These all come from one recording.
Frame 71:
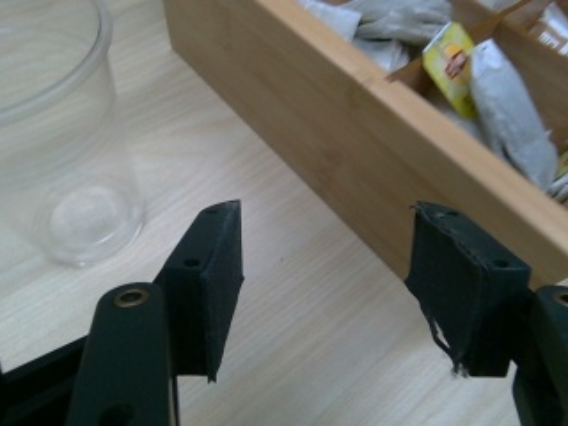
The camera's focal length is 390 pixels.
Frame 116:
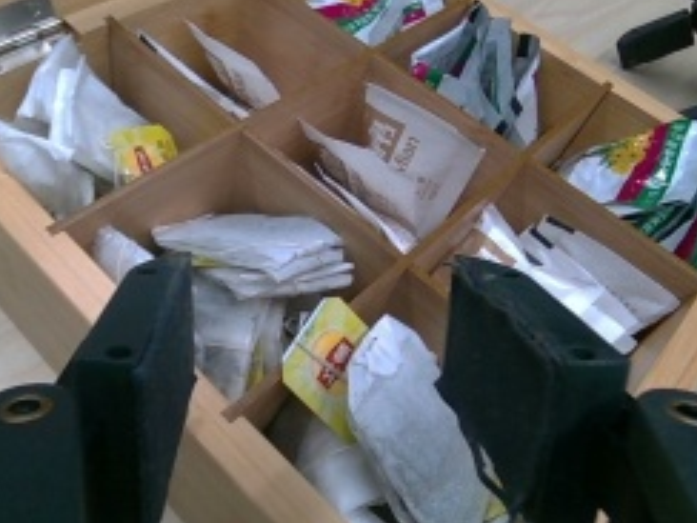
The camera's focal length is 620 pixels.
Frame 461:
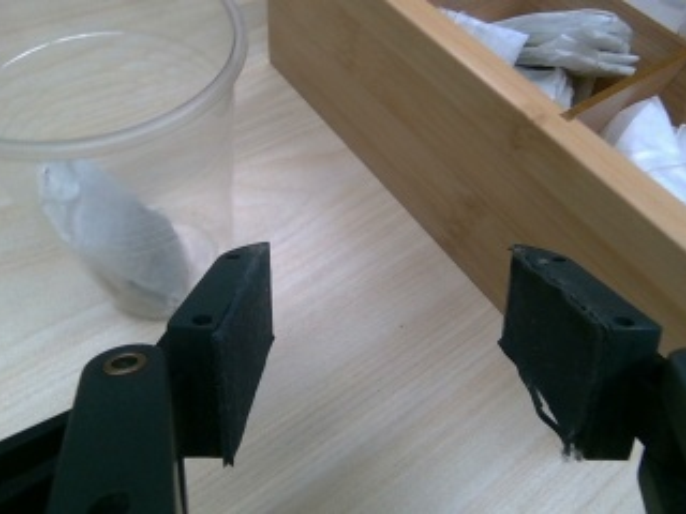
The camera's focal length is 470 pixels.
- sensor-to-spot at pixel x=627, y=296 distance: 12.7 centimetres
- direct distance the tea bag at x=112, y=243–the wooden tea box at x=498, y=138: 11.1 centimetres
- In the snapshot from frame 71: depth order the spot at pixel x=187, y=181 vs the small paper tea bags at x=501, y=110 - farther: the spot at pixel x=187, y=181
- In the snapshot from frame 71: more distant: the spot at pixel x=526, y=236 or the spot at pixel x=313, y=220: the spot at pixel x=313, y=220
